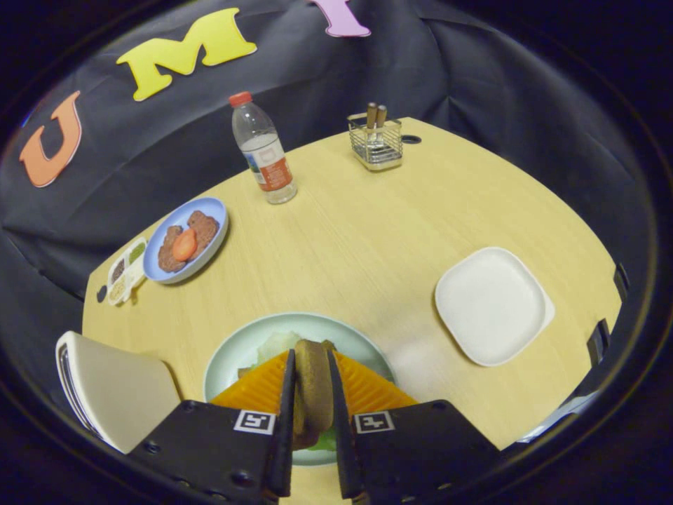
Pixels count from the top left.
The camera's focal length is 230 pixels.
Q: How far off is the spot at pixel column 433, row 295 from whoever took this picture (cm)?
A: 23.8
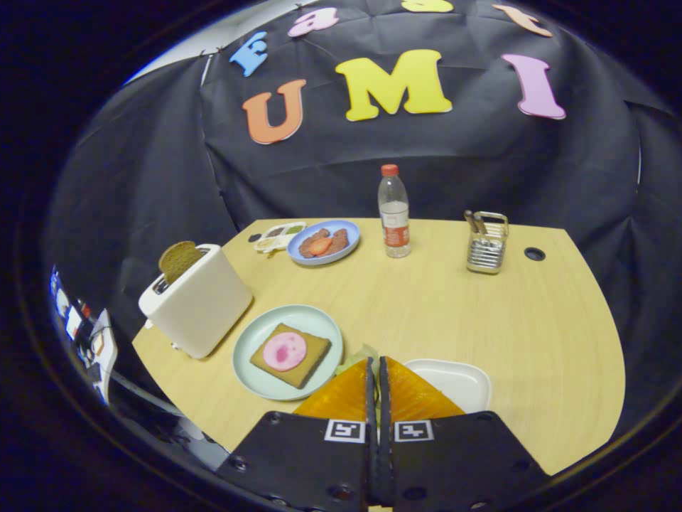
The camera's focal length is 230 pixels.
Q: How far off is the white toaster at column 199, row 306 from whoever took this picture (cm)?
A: 36.5
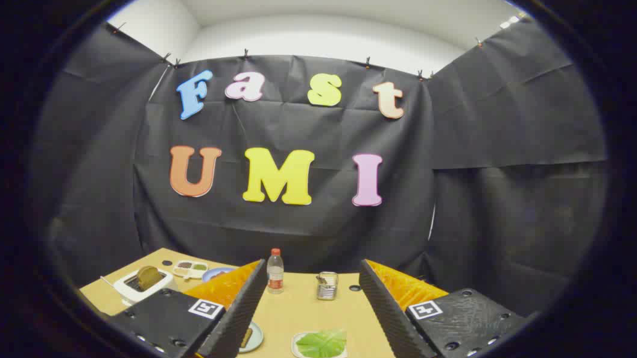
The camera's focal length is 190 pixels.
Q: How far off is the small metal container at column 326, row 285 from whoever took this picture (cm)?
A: 61.3
